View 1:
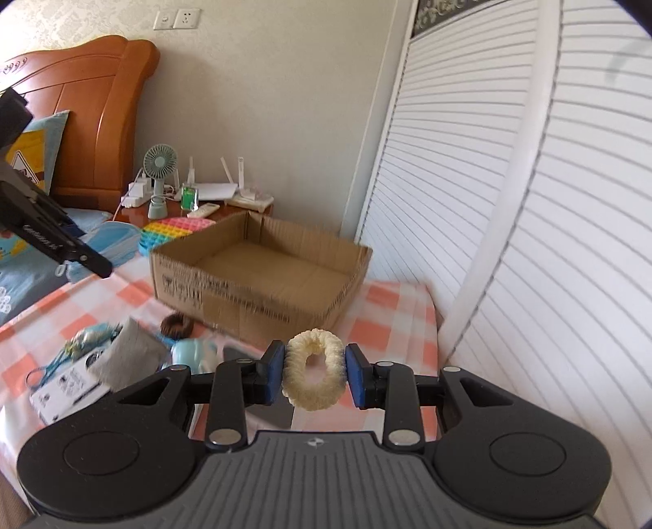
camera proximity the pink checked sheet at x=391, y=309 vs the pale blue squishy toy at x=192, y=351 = The pale blue squishy toy
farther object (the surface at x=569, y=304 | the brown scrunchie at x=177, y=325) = The brown scrunchie at x=177, y=325
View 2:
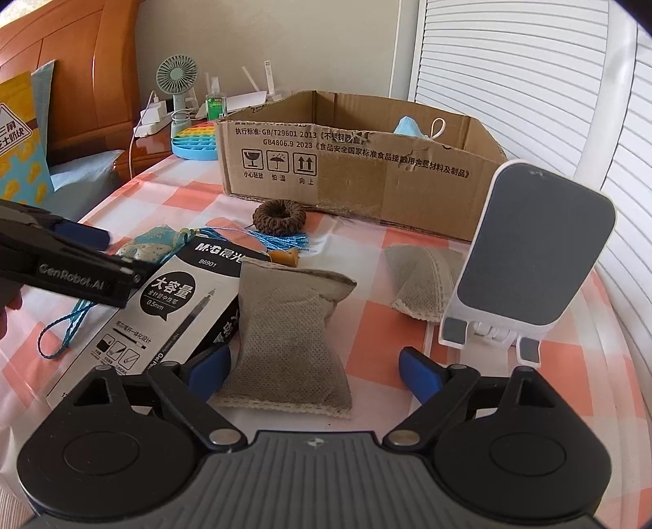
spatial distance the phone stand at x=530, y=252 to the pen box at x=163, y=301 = 18.9 cm
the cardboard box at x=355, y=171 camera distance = 22.8 cm
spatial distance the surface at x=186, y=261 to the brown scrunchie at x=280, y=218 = 9.6 cm
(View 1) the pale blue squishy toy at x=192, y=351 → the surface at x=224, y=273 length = 20.8 cm
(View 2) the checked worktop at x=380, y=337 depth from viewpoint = 17.1 cm
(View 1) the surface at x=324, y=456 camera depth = 5.2 cm
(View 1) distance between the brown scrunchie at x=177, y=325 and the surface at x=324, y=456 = 36.2 cm
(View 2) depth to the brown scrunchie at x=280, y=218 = 25.3 cm
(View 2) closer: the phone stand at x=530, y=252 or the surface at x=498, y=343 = The phone stand at x=530, y=252
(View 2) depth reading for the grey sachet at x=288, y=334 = 14.2 cm
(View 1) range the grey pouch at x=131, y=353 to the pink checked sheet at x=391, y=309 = 39.4 cm
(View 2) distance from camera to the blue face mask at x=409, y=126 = 28.7 cm
